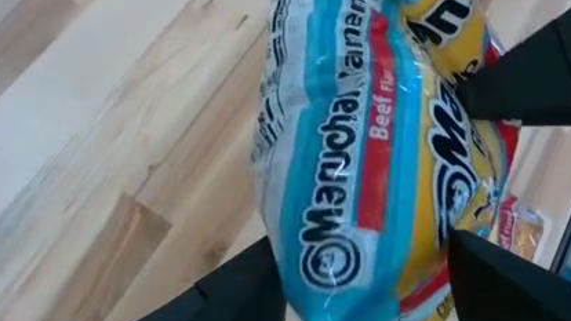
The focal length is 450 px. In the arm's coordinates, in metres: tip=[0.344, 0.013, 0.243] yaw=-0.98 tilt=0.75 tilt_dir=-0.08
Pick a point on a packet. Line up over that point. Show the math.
Packet: pixel (379, 168)
Where the gripper would land: (367, 251)
Error right in the image ~ -0.005 m (as if seen from straight overhead; perspective puts the point's pixel right of the landing spot)
Error up in the image ~ 0.017 m
Image right, in the arm's axes = (cos(yaw), sin(yaw)) = (cos(-0.98), sin(-0.98)) = (0.557, -0.830)
Image up, in the arm's axes = (-sin(yaw), cos(yaw)) = (0.830, 0.557)
Move = error right * image right + error up * image up = -0.005 * (0.557, -0.830) + 0.017 * (0.830, 0.557) = (0.011, 0.014) m
Goal = tip + move = (0.344, 0.013) + (0.011, 0.014) = (0.355, 0.027) m
Distance to move = sqrt(0.011**2 + 0.014**2) = 0.018 m
Already lined up (within 0.02 m)? 0.018 < 0.02, so yes
